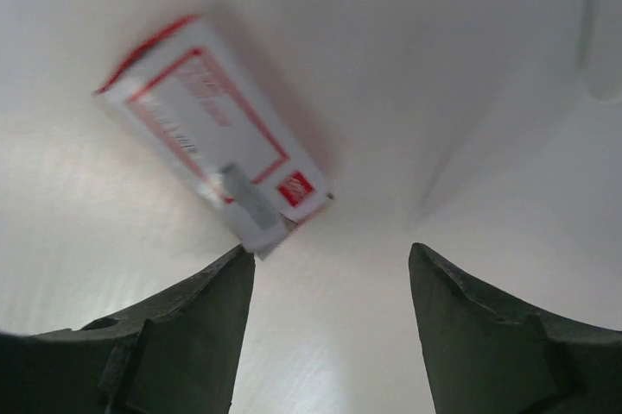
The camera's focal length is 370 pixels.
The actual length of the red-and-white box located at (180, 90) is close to 8cm.
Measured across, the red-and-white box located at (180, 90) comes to 4cm.
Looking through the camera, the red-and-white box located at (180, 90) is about 11cm away.
